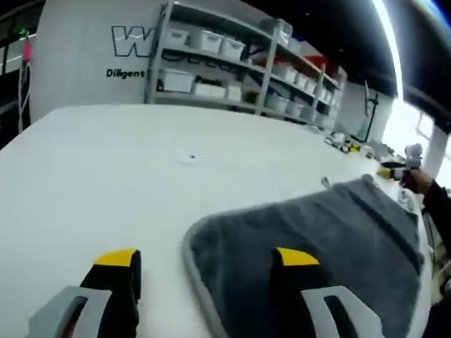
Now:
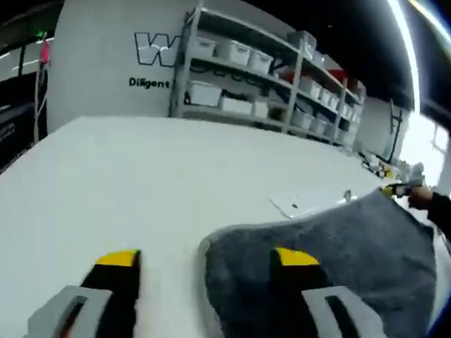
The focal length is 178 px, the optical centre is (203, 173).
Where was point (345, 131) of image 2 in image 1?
[325, 115]
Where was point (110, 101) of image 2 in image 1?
[89, 93]
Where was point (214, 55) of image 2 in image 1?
[187, 44]
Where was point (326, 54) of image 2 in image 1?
[305, 41]
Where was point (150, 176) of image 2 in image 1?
[96, 142]
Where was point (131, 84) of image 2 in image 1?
[108, 75]
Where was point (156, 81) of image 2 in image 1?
[131, 71]
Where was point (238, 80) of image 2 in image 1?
[213, 67]
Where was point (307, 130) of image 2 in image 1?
[282, 113]
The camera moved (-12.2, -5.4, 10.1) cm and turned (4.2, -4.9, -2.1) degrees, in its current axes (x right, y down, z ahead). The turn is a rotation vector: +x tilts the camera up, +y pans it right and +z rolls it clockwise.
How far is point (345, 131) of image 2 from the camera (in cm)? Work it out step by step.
In image 1: (325, 115)
Lens distortion: too large to triangulate
Depth ≈ 328.1 cm
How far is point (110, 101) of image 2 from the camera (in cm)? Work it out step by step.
In image 1: (89, 93)
Lens distortion: too large to triangulate
Depth ≈ 191.2 cm
